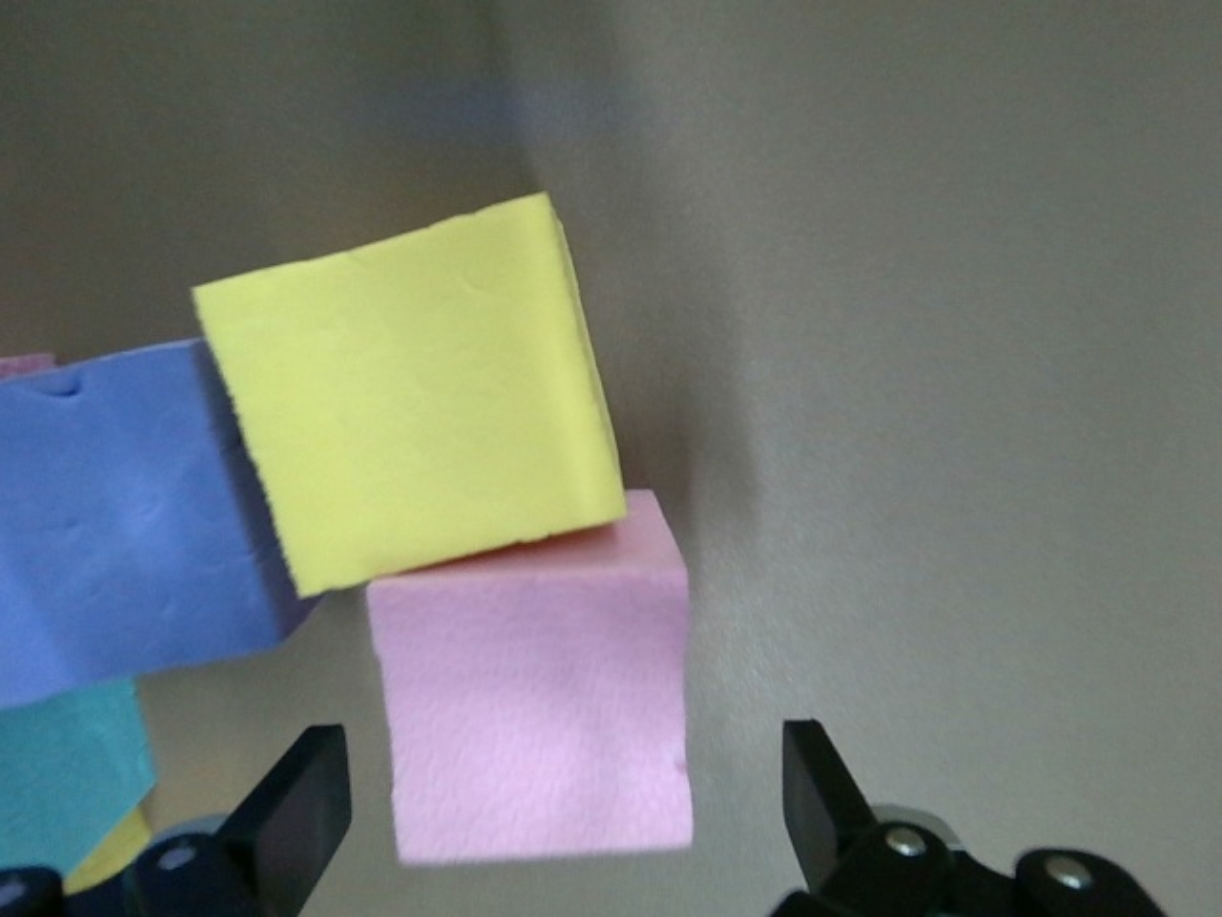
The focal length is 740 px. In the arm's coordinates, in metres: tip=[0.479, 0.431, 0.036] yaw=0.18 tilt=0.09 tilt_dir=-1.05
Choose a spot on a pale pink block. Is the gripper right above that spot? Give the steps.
Pale pink block: pixel (535, 709)
Going straight down, the gripper lands at: (566, 730)
Offset right in the image ≈ -0.004 m
Offset up in the image ≈ 0.020 m
Image right, in the arm's axes = (cos(yaw), sin(yaw)) = (cos(0.18), sin(0.18)) = (0.984, 0.179)
Image up, in the arm's axes = (-sin(yaw), cos(yaw)) = (-0.179, 0.984)
Move = offset right * image right + offset up * image up = -0.004 * (0.984, 0.179) + 0.020 * (-0.179, 0.984) = (-0.008, 0.019) m
Target = tip + move = (0.479, 0.431) + (-0.008, 0.019) = (0.471, 0.450) m
Distance to move = sqrt((-0.008)^2 + 0.019^2) = 0.021 m
Lined up (within 0.02 m)? 0.021 >= 0.02, so no
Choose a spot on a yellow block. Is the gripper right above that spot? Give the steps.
Yellow block: pixel (411, 409)
Going straight down, the gripper lands at: (566, 730)
Offset right in the image ≈ -0.026 m
Offset up in the image ≈ 0.074 m
Image right, in the arm's axes = (cos(yaw), sin(yaw)) = (cos(0.18), sin(0.18)) = (0.984, 0.179)
Image up, in the arm's axes = (-sin(yaw), cos(yaw)) = (-0.179, 0.984)
Move = offset right * image right + offset up * image up = -0.026 * (0.984, 0.179) + 0.074 * (-0.179, 0.984) = (-0.039, 0.068) m
Target = tip + move = (0.479, 0.431) + (-0.039, 0.068) = (0.440, 0.499) m
Distance to move = sqrt((-0.039)^2 + 0.068^2) = 0.078 m
Lined up (within 0.02 m)? 0.078 >= 0.02, so no
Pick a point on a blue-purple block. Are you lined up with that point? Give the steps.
Blue-purple block: pixel (125, 514)
Going straight down, the gripper lands at: (566, 730)
Offset right in the image ≈ -0.077 m
Offset up in the image ≈ 0.057 m
Image right, in the arm's axes = (cos(yaw), sin(yaw)) = (cos(0.18), sin(0.18)) = (0.984, 0.179)
Image up, in the arm's axes = (-sin(yaw), cos(yaw)) = (-0.179, 0.984)
Move = offset right * image right + offset up * image up = -0.077 * (0.984, 0.179) + 0.057 * (-0.179, 0.984) = (-0.086, 0.042) m
Target = tip + move = (0.479, 0.431) + (-0.086, 0.042) = (0.393, 0.473) m
Distance to move = sqrt((-0.086)^2 + 0.042^2) = 0.096 m
Lined up (within 0.02 m)? 0.096 >= 0.02, so no
